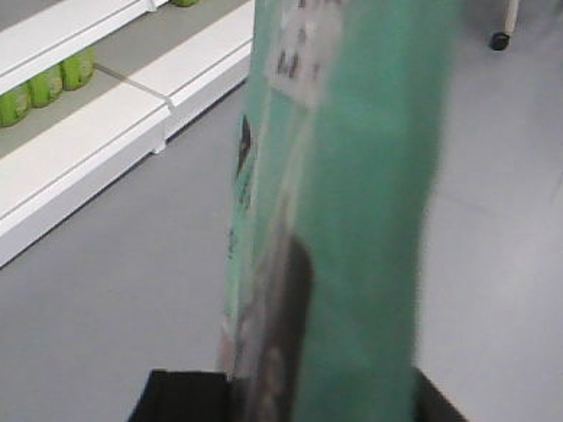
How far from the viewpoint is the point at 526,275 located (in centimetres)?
165.5

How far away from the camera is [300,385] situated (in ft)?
0.264

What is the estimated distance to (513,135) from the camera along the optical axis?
2053 millimetres

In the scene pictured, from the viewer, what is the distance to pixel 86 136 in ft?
5.260

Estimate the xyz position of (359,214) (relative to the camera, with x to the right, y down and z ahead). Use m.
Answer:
(0.008, 0.000, 0.075)

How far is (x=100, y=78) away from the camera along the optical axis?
1.762 meters

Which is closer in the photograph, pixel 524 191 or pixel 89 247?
pixel 89 247

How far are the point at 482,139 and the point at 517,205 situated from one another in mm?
273

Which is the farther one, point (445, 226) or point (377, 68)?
point (445, 226)

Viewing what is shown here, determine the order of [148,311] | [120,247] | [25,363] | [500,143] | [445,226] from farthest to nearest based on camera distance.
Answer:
[500,143] → [445,226] → [120,247] → [148,311] → [25,363]

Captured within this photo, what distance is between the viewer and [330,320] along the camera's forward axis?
0.256 feet

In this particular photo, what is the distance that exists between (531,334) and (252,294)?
154.8cm

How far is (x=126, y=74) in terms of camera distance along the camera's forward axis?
1.783 metres

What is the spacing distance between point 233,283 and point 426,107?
2.34 inches

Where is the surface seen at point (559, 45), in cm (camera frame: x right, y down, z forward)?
(93.7, -55.9, 244.7)

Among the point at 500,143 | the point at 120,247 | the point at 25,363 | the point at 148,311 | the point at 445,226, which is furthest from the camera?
the point at 500,143

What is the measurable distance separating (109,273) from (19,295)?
18.4 cm

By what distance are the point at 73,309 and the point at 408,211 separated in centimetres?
146.3

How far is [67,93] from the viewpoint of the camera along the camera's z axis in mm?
1702

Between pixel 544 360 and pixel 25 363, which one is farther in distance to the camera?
pixel 544 360

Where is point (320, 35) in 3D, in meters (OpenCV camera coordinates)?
(0.005, -0.021, 0.087)

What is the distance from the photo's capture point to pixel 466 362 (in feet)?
4.793

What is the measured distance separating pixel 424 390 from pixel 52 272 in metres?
1.507
